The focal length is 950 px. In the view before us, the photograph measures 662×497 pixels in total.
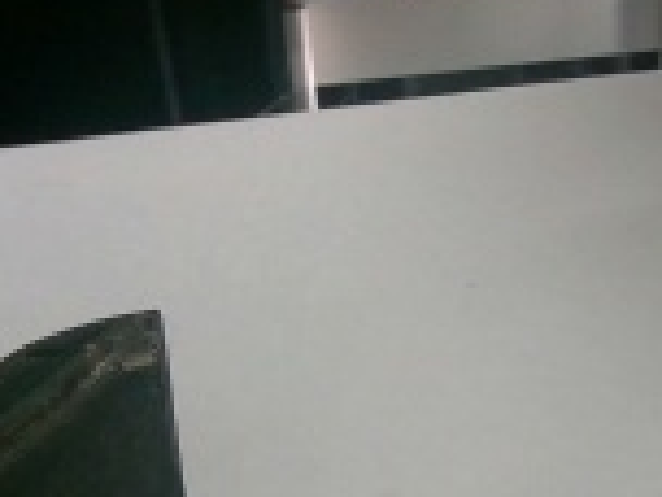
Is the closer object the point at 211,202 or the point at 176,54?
the point at 211,202

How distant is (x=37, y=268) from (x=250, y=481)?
132 mm

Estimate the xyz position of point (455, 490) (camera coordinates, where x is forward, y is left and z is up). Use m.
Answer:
(0.192, -0.026, -0.050)

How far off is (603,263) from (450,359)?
68 millimetres

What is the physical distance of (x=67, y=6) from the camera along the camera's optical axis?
1767 millimetres

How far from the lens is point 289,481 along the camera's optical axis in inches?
7.98

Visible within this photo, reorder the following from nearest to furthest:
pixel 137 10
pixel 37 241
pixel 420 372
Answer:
1. pixel 420 372
2. pixel 37 241
3. pixel 137 10

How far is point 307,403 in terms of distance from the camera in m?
0.229

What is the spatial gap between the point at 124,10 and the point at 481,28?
630 mm

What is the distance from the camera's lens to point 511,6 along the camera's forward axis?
180.9 cm

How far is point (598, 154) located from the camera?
354 millimetres

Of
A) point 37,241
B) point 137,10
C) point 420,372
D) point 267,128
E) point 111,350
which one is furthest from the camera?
point 137,10

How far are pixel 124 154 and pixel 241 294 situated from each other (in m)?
0.137

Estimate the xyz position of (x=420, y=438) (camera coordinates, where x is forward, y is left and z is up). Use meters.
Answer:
(0.210, -0.020, -0.042)

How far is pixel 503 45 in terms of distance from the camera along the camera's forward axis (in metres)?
1.837

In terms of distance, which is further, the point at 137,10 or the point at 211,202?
the point at 137,10

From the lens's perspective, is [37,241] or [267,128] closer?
[37,241]

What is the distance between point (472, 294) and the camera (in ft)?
0.873

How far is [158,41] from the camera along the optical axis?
1788mm

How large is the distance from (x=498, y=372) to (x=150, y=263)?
0.123 m

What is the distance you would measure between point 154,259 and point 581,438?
0.155 metres

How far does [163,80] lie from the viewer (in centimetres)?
181.4

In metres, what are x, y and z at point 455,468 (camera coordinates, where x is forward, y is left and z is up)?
(0.199, -0.026, -0.047)
